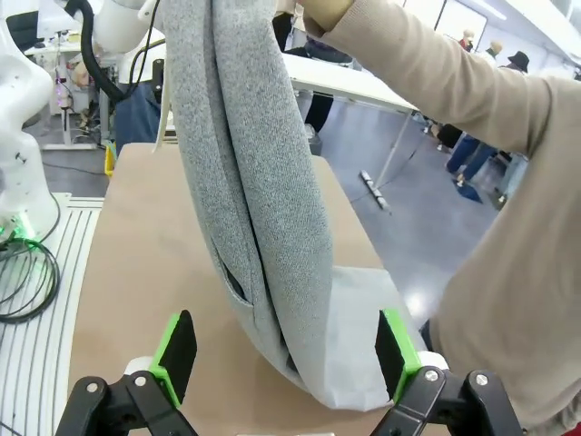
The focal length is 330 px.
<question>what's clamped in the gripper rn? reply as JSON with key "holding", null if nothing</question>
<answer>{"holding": null}</answer>
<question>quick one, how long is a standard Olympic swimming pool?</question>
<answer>An Olympic swimming pool is 50 metres long.</answer>
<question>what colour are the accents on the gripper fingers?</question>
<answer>The accents on the gripper fingers are bright green.</answer>
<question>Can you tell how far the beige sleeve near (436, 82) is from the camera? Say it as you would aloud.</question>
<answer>Thirty-four centimetres</answer>
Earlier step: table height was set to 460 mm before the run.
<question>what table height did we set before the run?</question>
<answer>The table height was set to 460 mm.</answer>
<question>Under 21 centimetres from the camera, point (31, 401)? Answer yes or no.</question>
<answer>No</answer>
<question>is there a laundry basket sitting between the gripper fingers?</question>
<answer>No, there's no laundry basket between the fingers.</answer>
